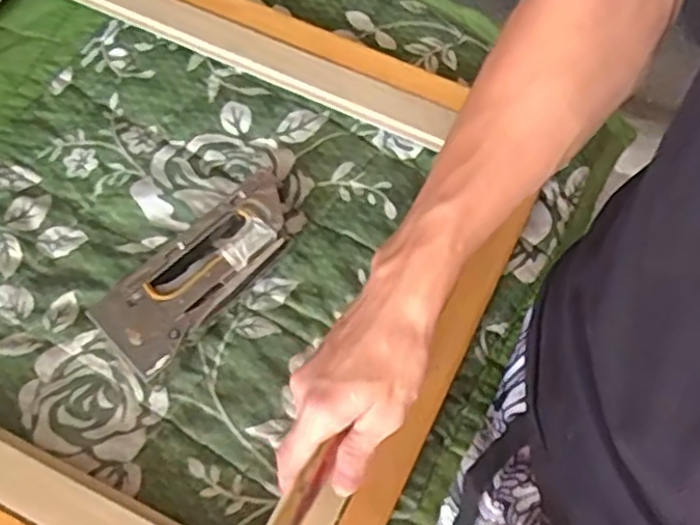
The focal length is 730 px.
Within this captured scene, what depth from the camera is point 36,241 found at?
23.55 inches

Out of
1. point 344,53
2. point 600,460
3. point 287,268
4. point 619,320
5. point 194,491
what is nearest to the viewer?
point 619,320

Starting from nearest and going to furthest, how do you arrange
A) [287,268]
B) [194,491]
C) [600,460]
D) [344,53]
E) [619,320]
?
[619,320]
[600,460]
[194,491]
[287,268]
[344,53]

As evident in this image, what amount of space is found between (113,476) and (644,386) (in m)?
0.369

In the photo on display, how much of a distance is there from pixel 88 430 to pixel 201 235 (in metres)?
0.164

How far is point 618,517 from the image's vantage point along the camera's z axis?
1.169 ft

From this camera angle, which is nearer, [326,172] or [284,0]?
[326,172]

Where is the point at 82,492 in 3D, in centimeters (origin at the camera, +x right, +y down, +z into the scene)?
(-17.6, 15.1, 49.2)

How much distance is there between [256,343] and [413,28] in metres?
0.340

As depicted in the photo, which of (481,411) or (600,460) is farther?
(481,411)

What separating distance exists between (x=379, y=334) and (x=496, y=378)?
0.610 ft

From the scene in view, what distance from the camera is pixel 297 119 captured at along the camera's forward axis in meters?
0.647

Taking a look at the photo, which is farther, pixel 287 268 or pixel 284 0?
pixel 284 0

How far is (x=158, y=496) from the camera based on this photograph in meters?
0.507

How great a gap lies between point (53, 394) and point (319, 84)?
33.6 cm

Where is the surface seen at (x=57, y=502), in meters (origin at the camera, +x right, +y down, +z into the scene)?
(-0.191, 0.157, 0.490)

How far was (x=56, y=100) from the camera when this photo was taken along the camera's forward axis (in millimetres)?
663

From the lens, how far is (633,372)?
1.021 feet

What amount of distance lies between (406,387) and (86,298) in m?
0.289

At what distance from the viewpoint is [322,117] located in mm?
648

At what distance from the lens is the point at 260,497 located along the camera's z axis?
0.511 m

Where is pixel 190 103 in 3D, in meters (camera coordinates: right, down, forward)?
(-0.141, -0.141, 0.658)

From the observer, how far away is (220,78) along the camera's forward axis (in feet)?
2.200
